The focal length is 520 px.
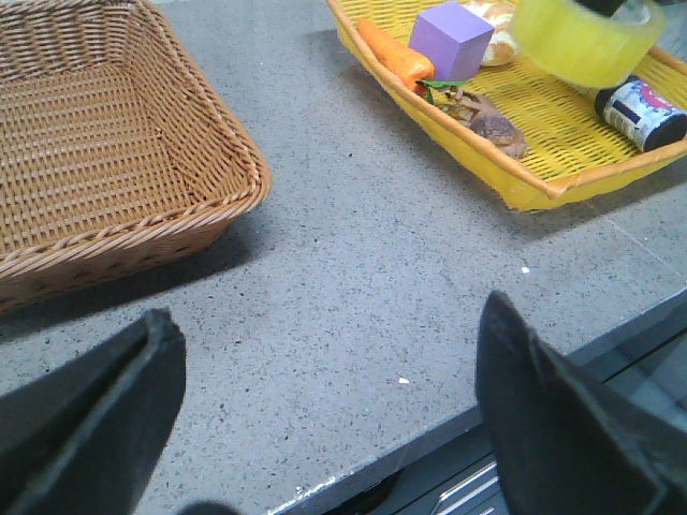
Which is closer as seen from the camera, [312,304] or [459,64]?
[312,304]

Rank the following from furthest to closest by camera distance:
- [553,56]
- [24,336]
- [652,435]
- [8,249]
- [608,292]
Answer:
[553,56] → [608,292] → [8,249] → [24,336] → [652,435]

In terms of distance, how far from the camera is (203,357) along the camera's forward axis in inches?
12.13

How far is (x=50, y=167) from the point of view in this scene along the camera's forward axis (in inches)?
15.69

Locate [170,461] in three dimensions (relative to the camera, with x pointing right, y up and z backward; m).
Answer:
(-0.087, -0.114, -0.264)

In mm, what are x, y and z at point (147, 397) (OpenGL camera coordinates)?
(-33, -28, -90)

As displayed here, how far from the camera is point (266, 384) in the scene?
0.30 m

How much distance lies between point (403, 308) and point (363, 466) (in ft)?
0.35

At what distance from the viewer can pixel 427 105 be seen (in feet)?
1.38

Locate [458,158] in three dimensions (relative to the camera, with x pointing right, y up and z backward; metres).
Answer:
(0.095, 0.062, -0.435)

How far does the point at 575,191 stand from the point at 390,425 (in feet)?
0.74

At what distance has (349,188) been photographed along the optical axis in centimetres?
43.5

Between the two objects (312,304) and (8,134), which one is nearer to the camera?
(312,304)

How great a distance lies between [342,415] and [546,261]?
7.84 inches

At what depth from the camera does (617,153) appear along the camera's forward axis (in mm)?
497

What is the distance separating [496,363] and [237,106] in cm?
45.4

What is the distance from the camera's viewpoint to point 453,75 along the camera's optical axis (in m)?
0.55

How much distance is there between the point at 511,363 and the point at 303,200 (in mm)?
333

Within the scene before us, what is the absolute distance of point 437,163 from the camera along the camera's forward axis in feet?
1.54

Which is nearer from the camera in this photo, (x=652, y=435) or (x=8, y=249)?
(x=652, y=435)

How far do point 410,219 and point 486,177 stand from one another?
67mm

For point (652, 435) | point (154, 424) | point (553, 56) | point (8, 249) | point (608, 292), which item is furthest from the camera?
point (553, 56)

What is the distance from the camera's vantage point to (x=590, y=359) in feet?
1.16
